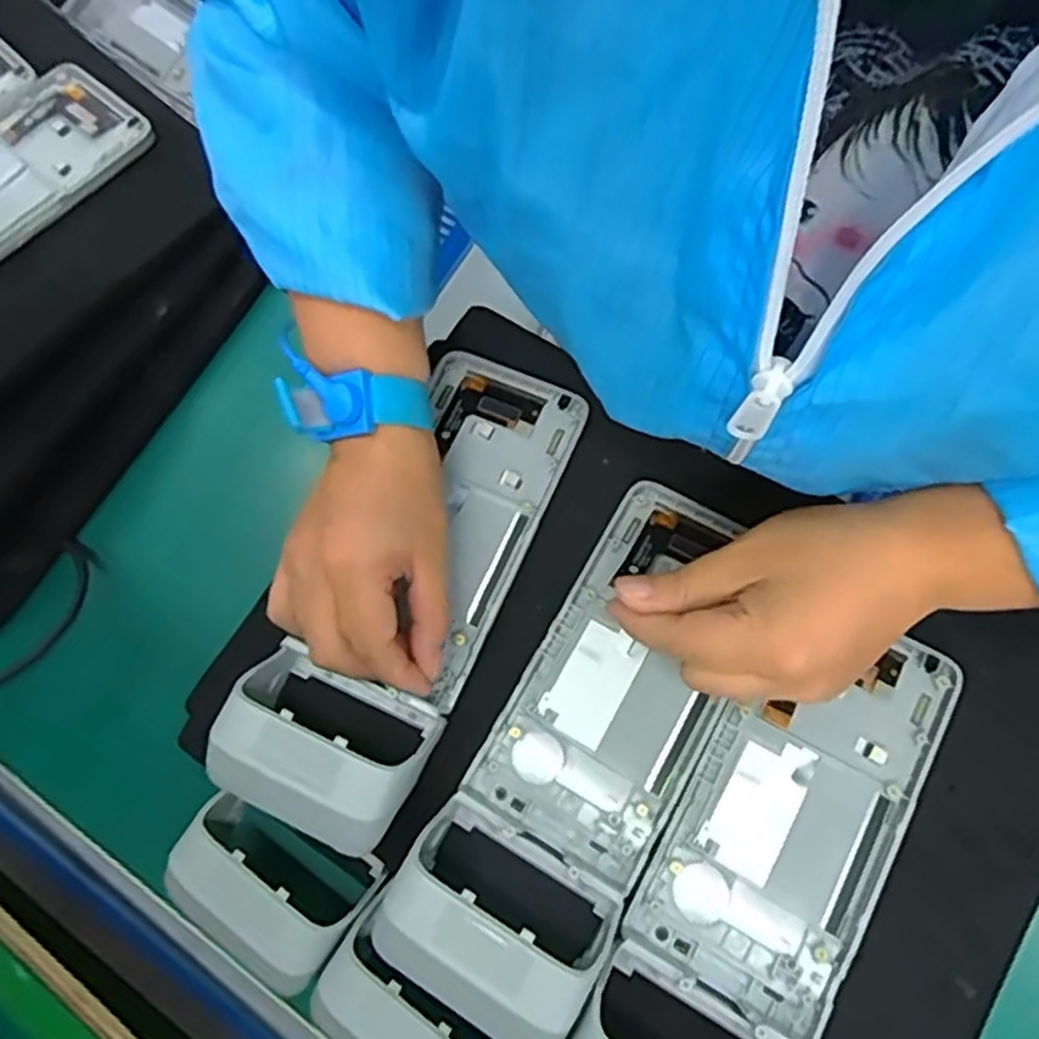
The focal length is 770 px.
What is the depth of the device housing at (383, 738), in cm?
35.7
